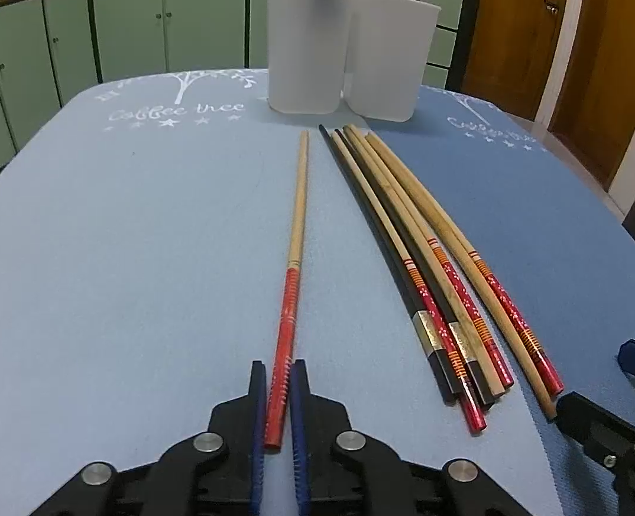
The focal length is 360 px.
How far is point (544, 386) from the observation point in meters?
0.132

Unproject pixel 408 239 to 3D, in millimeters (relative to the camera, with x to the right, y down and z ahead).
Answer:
(49, -10, 191)

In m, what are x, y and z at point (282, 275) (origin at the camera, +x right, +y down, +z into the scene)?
(-0.016, 0.008, 0.165)

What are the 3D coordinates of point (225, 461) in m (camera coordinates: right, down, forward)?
(-0.019, 0.044, 0.068)

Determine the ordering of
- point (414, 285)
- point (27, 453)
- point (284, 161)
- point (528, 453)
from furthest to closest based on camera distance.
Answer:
point (284, 161)
point (414, 285)
point (528, 453)
point (27, 453)

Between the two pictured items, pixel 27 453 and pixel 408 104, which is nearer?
pixel 27 453

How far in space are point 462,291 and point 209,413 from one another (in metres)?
0.124

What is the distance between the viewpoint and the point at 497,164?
0.295 meters

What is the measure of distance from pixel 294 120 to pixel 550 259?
0.228 m

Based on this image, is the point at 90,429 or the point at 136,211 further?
the point at 136,211

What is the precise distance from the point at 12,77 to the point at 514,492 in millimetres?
1836

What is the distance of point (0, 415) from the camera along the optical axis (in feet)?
0.297

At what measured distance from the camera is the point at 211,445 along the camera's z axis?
6.9cm

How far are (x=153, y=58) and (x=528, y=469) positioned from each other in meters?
2.257

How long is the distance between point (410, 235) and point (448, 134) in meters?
0.188

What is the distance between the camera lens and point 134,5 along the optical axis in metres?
1.460

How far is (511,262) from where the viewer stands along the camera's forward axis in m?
0.195

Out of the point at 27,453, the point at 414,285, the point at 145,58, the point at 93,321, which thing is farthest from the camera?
the point at 145,58

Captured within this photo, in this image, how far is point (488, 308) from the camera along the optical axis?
165mm

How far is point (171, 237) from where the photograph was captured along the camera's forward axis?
174 millimetres

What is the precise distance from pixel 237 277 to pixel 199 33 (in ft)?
6.587

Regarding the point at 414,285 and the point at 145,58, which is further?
the point at 145,58

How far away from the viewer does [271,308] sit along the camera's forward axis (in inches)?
5.92
